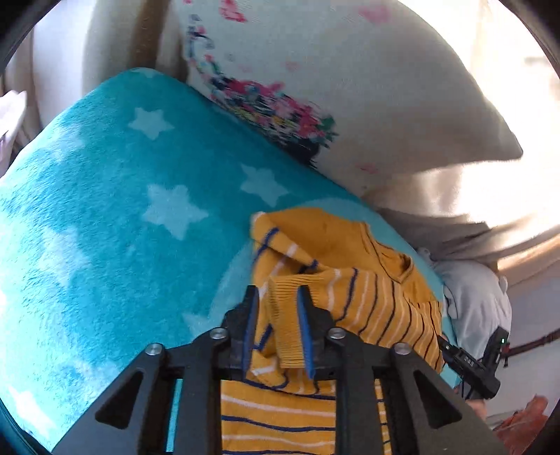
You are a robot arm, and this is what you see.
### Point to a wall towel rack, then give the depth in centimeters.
No wall towel rack in view.

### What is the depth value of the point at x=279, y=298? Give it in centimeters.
14.7 cm.

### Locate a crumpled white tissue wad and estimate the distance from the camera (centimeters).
Not in this picture.

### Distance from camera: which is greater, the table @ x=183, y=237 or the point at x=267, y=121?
Not found.

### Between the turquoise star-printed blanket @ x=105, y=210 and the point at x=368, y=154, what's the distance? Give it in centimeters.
28.5 cm.

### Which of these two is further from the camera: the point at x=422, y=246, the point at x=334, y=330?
The point at x=422, y=246.

